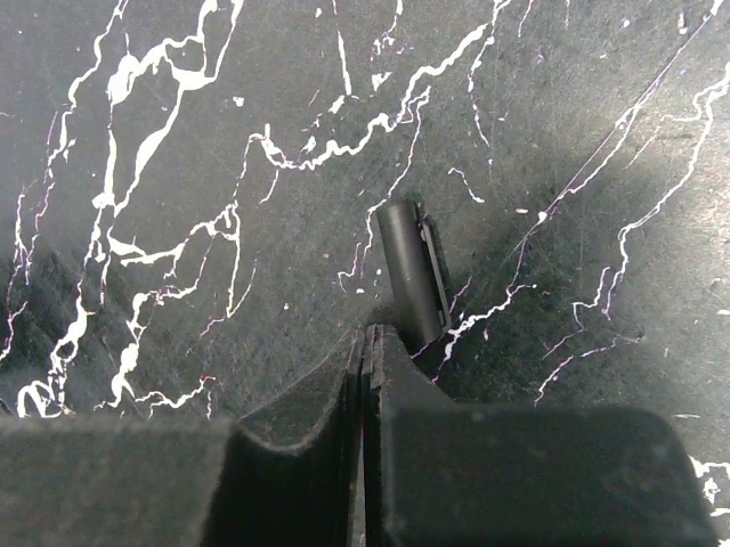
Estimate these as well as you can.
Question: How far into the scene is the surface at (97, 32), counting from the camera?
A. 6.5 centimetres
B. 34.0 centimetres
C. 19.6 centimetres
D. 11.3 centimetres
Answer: C

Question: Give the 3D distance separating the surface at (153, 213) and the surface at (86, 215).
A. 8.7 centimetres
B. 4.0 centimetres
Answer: B

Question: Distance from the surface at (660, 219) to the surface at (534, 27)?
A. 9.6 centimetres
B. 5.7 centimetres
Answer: B

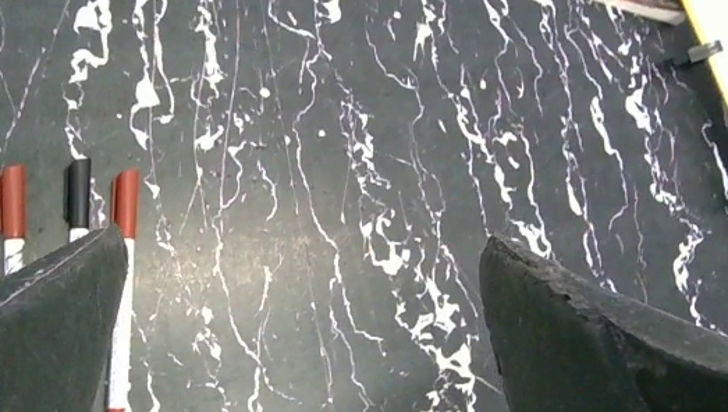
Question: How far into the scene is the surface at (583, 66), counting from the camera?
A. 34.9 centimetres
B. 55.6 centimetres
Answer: B

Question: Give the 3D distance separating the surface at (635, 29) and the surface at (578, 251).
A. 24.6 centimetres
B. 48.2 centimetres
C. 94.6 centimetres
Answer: A

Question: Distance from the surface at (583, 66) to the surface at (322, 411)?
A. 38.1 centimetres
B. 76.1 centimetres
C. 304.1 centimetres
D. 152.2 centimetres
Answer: A

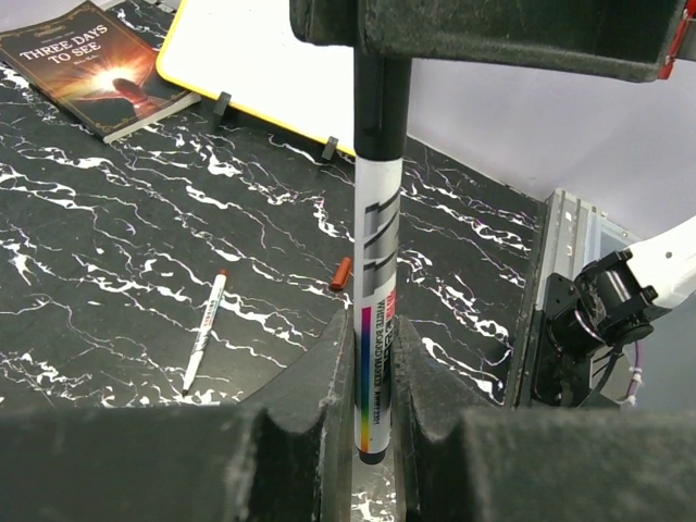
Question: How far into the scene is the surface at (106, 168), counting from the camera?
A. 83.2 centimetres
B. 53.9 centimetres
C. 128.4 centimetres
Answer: B

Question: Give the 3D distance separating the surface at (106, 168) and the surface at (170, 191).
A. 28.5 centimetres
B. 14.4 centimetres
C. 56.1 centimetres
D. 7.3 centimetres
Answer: D

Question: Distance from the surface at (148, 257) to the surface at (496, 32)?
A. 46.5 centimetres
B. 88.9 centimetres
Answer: A

